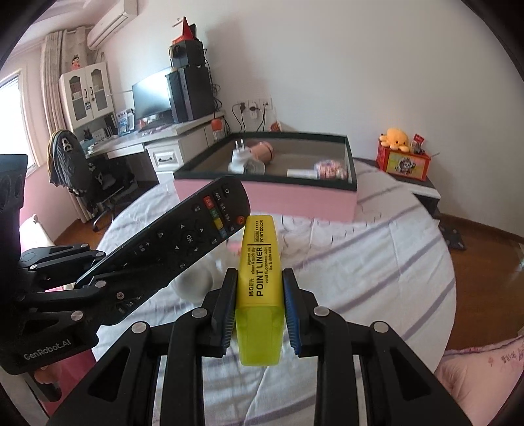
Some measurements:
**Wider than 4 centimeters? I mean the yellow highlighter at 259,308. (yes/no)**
no

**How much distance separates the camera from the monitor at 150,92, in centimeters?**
121.1 centimeters

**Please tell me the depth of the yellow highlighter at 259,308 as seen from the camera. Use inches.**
3.5 inches

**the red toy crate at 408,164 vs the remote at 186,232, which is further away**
the red toy crate

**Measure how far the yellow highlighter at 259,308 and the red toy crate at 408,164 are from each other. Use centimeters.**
126.4 centimeters

